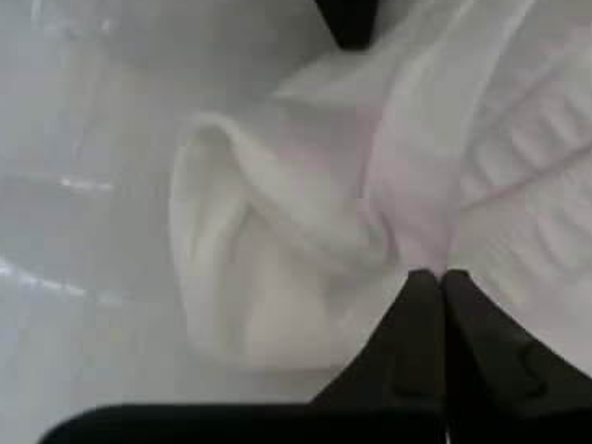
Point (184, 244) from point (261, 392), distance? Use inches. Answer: 2.0 inches
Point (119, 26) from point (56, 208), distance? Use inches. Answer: 2.7 inches
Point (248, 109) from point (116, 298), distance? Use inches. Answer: 2.9 inches
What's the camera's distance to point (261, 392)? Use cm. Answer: 16.6 centimeters
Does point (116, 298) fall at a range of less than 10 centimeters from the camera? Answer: no
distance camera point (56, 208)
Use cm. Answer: 19.6 centimeters
